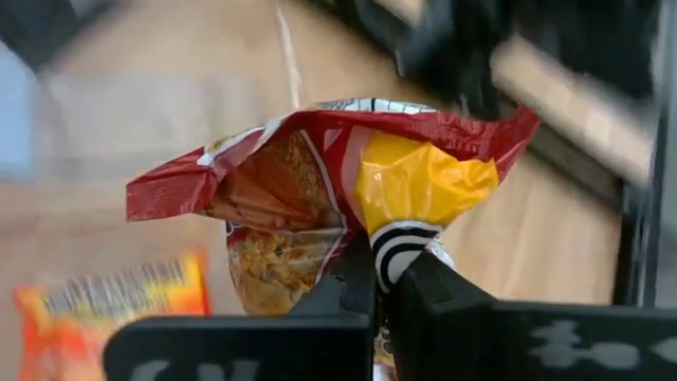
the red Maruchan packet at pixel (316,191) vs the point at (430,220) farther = the red Maruchan packet at pixel (316,191)
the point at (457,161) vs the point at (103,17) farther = the point at (103,17)
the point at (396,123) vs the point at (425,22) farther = the point at (425,22)
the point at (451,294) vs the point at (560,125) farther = the point at (560,125)
